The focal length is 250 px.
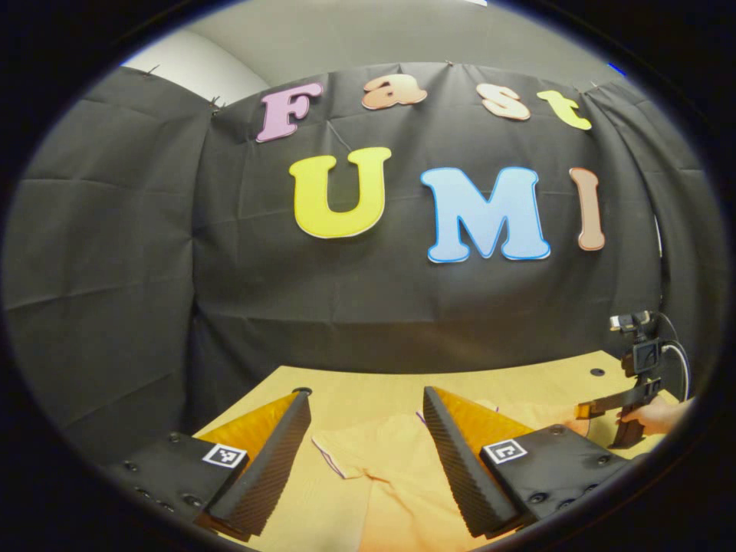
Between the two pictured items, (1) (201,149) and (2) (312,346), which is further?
(1) (201,149)

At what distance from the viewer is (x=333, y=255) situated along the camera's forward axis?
0.806 meters

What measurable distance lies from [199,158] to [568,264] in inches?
71.26

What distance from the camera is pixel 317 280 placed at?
2.660 feet

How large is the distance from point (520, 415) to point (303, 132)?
4.474 feet

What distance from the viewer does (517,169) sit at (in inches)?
26.70

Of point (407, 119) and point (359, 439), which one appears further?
point (407, 119)

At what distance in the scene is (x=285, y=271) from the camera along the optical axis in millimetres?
839

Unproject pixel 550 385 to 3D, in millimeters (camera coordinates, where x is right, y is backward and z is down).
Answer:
(507, -471, 336)

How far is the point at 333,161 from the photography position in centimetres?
84.8

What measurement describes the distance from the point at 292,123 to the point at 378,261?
0.889m

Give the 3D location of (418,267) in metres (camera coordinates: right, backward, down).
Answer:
(0.156, -0.748, -0.031)

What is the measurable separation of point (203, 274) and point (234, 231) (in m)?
0.269

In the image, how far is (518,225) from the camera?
667mm

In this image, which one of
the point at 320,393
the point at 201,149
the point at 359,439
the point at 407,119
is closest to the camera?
the point at 359,439

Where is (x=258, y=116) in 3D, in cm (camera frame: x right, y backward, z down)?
(-58.8, -97.2, -100.0)

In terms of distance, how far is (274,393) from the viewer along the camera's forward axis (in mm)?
604

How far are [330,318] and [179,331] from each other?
0.691m

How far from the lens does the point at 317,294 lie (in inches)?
31.78

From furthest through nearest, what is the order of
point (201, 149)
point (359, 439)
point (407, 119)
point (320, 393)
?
point (201, 149), point (407, 119), point (320, 393), point (359, 439)

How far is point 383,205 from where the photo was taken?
2.579 feet

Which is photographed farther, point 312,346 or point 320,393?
point 312,346

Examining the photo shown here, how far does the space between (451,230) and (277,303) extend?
0.657 m
